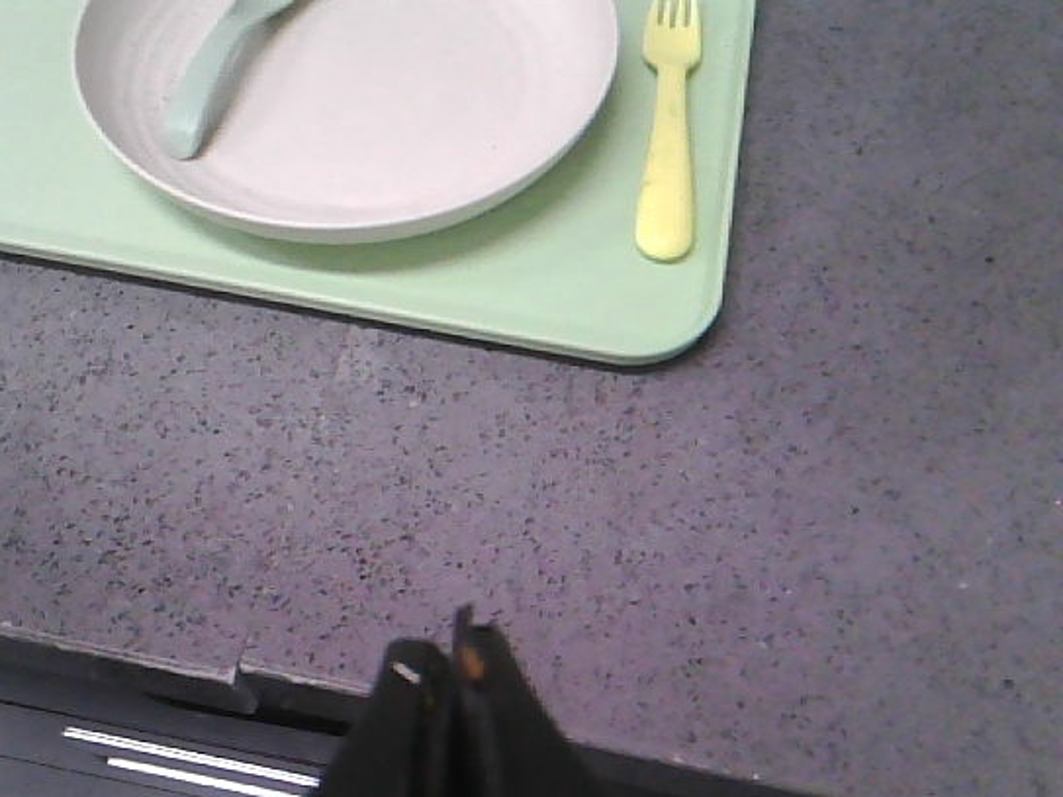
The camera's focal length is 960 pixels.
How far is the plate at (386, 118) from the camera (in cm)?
37.4
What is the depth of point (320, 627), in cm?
30.3
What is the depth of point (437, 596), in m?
0.31
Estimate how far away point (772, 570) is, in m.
0.31
